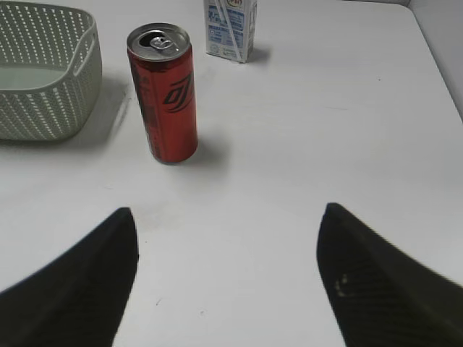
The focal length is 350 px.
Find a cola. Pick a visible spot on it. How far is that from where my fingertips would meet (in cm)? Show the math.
Where the fingertips would meet: pixel (229, 234), depth ~ 12.1 cm
Cola: pixel (164, 93), depth ~ 30.5 cm
Ahead = object depth - fingertip depth = 30.5 - 12.1 = 18.4 cm
Right of the fingertips ~ -5.8 cm
Down from the fingertips ~ -8.3 cm
Total distance = sqrt(ahead**2 + right**2 + down**2) = sqrt(18.4**2 + (-5.8)**2 + (-8.3)**2) = 21.0 cm
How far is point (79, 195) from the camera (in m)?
0.354
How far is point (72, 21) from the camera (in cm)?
41.1
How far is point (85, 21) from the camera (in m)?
0.405
